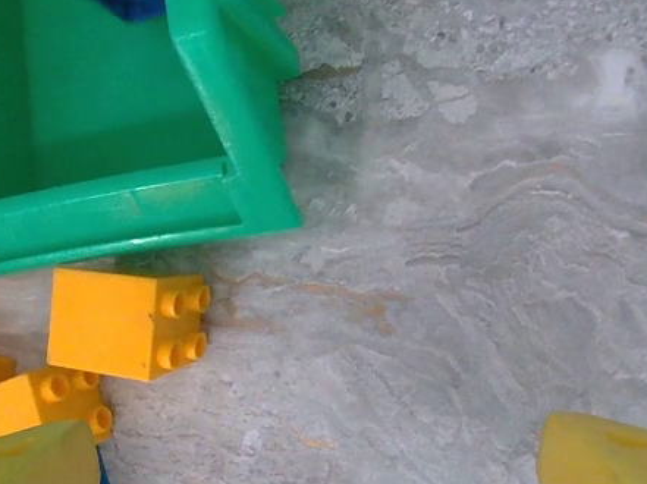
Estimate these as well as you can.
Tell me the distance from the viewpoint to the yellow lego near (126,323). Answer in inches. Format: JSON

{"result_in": 6.9}

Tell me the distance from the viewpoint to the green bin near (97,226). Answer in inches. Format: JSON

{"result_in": 6.7}

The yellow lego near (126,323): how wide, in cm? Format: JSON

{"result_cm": 3.2}

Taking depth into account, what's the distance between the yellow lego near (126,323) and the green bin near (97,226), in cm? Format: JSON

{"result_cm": 3.1}

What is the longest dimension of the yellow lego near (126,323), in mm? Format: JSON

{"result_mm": 49}

